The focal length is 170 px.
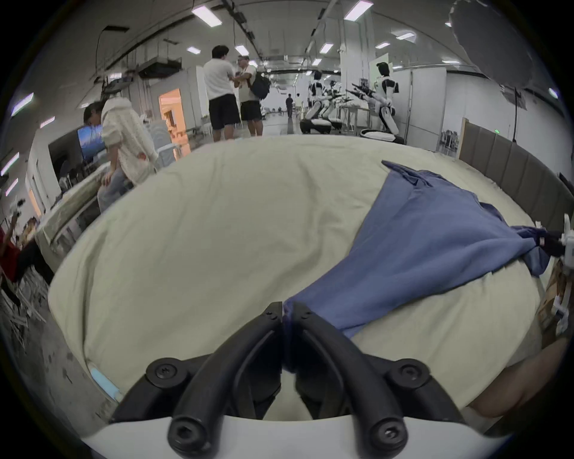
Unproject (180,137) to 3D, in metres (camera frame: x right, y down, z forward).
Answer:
(-4.627, -4.017, 5.726)

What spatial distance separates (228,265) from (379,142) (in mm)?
1012

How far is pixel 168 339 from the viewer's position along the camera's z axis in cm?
10.6

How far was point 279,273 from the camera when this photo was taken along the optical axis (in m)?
0.169

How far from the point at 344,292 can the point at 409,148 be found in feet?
3.538

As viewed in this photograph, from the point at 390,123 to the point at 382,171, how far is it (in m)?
2.615

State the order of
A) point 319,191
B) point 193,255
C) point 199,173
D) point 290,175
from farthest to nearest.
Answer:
point 199,173
point 290,175
point 319,191
point 193,255

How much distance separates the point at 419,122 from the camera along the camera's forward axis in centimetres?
208.8

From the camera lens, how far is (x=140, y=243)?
0.208 metres

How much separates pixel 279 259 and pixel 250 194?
0.559 feet

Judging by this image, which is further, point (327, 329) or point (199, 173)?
point (199, 173)

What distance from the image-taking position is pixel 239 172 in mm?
411

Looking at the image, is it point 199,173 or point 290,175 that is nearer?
point 290,175

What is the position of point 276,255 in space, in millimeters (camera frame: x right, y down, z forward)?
(-12, 28, 188)

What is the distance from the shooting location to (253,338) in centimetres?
8.6

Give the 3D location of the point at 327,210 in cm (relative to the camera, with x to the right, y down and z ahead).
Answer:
(6.2, -3.1, 25.5)

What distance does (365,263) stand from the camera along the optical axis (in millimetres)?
169

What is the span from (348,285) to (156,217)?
340 millimetres

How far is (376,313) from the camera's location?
133 mm

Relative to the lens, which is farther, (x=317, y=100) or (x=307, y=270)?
(x=317, y=100)

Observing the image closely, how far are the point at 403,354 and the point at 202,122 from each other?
7.339m

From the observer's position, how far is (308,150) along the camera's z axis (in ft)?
1.852

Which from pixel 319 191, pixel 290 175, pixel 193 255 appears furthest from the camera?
pixel 290 175
